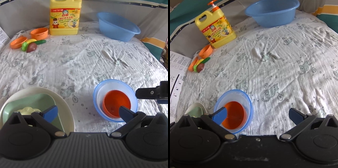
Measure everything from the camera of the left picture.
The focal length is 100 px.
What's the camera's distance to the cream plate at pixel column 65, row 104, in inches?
7.8 inches

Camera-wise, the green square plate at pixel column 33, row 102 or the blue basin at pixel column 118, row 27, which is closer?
the green square plate

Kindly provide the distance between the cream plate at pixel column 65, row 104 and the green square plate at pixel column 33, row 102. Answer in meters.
0.080 meters

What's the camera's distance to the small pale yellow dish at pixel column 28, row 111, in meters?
0.182 meters

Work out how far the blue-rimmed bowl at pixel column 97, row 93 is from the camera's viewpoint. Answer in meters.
0.198 meters

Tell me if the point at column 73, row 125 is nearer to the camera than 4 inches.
no

